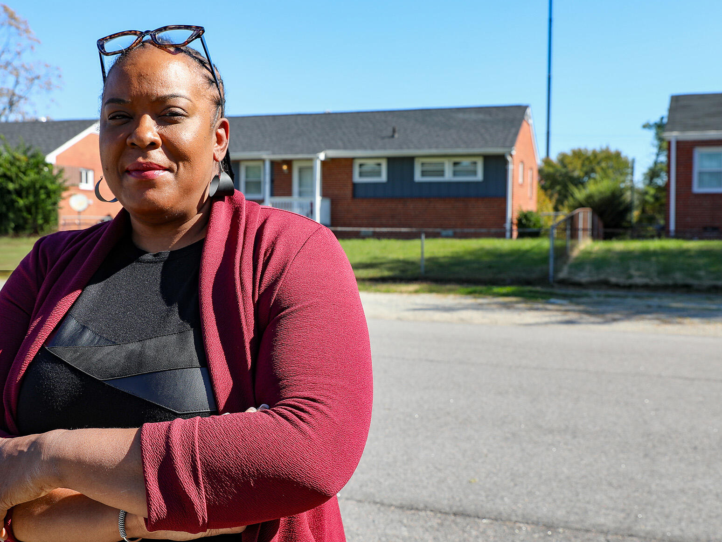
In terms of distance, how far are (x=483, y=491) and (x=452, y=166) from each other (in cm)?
2522

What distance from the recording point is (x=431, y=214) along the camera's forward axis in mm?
28584

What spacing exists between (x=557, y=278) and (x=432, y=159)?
13696 mm

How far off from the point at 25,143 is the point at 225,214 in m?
36.4

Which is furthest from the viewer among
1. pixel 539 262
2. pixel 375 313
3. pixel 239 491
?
pixel 539 262

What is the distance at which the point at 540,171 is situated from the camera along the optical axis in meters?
57.0

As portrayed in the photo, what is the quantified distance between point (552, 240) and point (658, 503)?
1200 cm

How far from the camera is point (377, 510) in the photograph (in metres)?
3.99

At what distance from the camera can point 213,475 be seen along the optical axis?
1.33 metres

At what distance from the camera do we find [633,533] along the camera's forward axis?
3714 mm

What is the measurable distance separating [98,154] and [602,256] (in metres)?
18.6

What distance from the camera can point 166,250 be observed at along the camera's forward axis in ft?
5.68

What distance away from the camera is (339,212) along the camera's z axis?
2951 centimetres

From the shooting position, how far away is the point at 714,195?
2529 centimetres

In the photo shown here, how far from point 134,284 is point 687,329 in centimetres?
1013

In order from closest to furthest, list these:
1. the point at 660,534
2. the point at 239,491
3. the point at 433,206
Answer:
the point at 239,491 → the point at 660,534 → the point at 433,206

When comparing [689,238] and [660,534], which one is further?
[689,238]

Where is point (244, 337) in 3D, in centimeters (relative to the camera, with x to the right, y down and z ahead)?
(-24, 14, 151)

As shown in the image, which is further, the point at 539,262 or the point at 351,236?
the point at 351,236

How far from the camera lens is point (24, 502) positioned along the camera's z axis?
1464 millimetres

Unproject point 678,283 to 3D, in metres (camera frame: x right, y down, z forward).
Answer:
(6.50, 0.25, 15.22)

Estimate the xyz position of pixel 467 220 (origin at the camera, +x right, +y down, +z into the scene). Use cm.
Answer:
(405, -193, 2823)

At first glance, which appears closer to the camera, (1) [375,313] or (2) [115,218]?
(2) [115,218]
